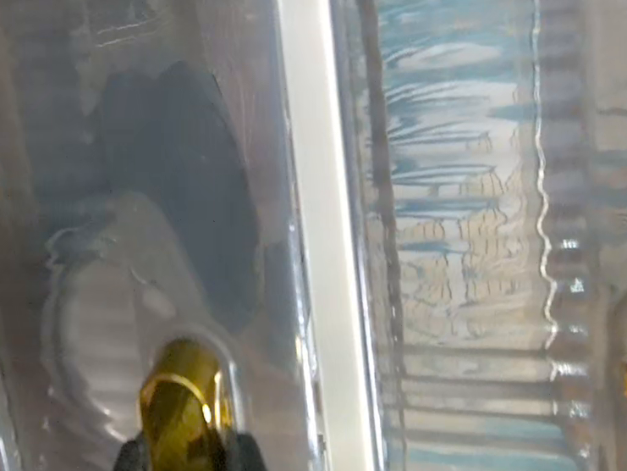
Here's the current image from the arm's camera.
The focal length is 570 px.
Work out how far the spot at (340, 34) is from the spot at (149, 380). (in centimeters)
5.8 cm

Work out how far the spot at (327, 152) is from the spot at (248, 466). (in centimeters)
4.5 cm

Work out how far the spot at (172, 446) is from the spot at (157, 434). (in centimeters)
0.3 cm

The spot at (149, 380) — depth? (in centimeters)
9.0 cm

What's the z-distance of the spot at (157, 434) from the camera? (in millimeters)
89 mm

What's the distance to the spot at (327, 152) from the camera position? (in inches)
3.5 in

